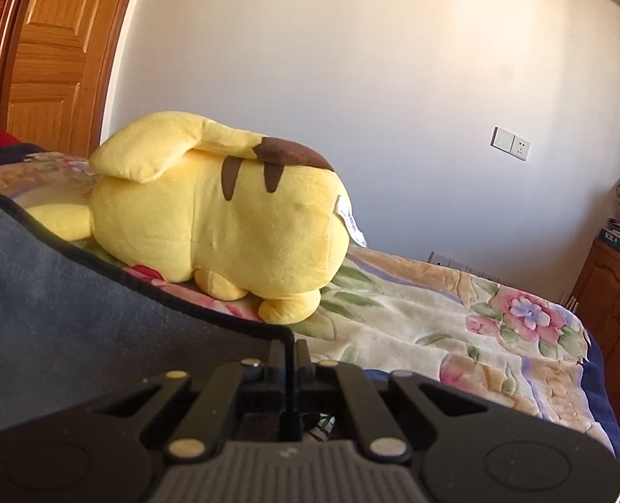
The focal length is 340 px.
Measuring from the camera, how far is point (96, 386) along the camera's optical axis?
0.158 meters

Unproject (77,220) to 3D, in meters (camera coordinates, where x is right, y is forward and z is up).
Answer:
(-0.321, 0.395, 0.048)

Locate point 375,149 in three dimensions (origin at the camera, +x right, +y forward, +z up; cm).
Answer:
(26.4, 131.8, 40.9)

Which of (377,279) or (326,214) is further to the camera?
(377,279)

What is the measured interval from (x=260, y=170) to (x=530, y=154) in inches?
49.64

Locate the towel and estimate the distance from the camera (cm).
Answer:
(57, 297), 17.6 cm

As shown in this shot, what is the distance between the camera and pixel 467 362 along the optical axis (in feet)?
1.395

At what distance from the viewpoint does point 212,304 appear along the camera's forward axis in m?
0.415

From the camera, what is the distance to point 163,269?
1.372ft

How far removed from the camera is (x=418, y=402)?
70 mm

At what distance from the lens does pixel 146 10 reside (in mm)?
1285

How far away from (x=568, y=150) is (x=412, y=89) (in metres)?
0.728

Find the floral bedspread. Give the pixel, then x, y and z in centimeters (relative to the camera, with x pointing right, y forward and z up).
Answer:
(450,306), at (25.2, 57.3, -9.7)

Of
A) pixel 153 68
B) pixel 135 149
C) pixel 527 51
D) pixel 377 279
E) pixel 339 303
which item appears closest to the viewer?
pixel 135 149

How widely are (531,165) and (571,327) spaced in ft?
2.862

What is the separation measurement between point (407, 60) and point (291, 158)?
107.5cm

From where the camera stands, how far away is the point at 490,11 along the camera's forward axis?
100.5cm

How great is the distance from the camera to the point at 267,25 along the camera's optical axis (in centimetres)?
123.2

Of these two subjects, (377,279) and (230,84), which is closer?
(377,279)
